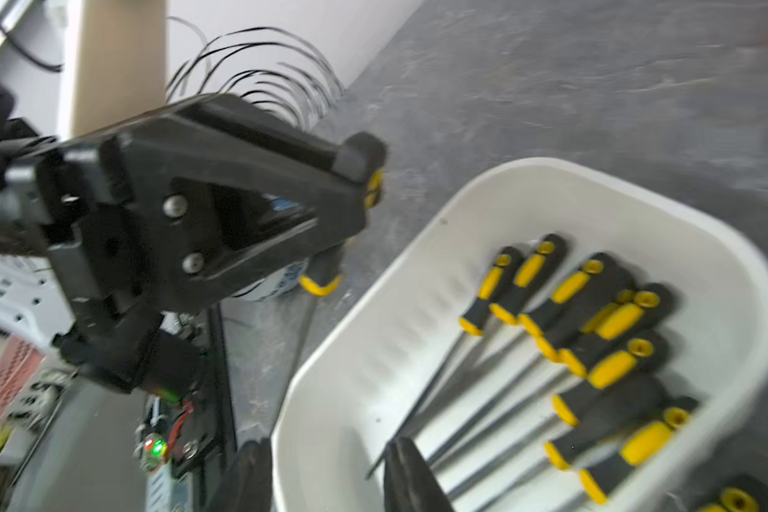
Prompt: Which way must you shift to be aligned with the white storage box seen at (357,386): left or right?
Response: Right.

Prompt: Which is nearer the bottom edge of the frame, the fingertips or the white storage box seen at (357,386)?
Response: The fingertips.

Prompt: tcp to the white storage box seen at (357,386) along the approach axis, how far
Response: Approx. 154 mm.

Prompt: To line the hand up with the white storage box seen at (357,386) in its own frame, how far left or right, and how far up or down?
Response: Right: 20 mm / down: 144 mm.

